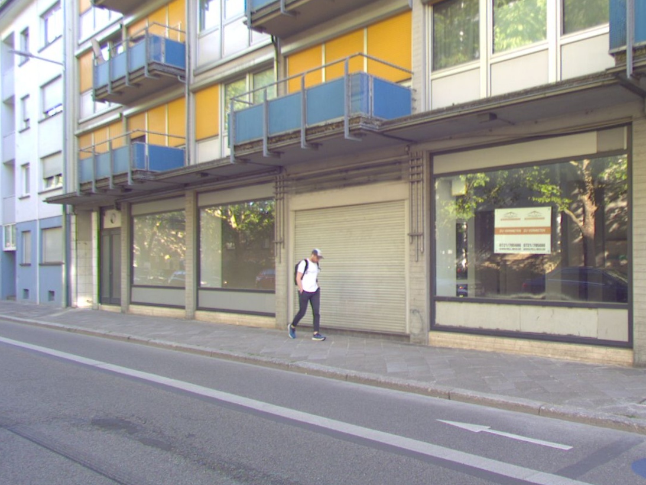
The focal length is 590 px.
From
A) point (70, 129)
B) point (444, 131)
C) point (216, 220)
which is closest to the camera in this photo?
point (444, 131)

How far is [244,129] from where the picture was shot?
1204 cm

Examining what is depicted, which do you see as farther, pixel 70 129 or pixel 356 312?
pixel 70 129

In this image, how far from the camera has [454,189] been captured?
406 inches

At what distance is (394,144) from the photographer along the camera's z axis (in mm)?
10695

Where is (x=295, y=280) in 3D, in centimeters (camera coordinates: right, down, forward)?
(-50, 72, 1160)

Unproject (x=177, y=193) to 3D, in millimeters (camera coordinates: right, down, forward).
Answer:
(-3924, -1303, 16891)

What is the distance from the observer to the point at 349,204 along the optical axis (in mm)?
11893

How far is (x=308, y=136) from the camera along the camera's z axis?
1057 centimetres

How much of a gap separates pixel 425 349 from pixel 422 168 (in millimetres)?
3078

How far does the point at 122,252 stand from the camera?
769 inches

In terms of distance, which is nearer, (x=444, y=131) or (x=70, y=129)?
(x=444, y=131)

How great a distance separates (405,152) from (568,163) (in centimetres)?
305

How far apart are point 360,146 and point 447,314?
3431mm

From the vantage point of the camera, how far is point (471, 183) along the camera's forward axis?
430 inches

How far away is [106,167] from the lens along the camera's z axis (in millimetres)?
17005

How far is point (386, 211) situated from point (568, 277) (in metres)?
5.66

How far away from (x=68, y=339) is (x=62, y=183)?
10.5 m

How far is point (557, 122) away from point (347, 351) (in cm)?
492

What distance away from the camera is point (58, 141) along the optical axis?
2381cm

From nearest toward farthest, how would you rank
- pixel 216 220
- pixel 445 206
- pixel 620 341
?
pixel 620 341 < pixel 445 206 < pixel 216 220

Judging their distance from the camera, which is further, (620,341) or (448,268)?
(448,268)

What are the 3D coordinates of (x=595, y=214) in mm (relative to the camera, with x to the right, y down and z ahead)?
(7507, -750, 15480)
